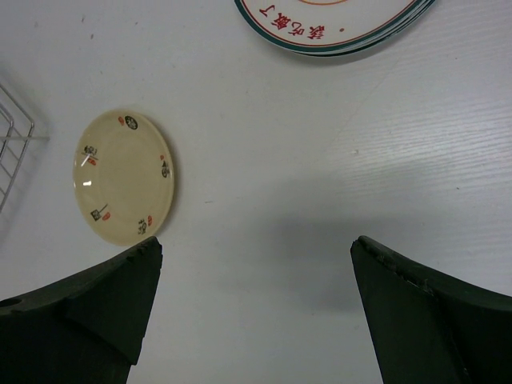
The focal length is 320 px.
1. lateral delta fingertips to the plate located at [123, 170]
15.2 cm to the left.
2. Can you tell how far the plate located at [123, 170] is from the camera?
35.9 cm.
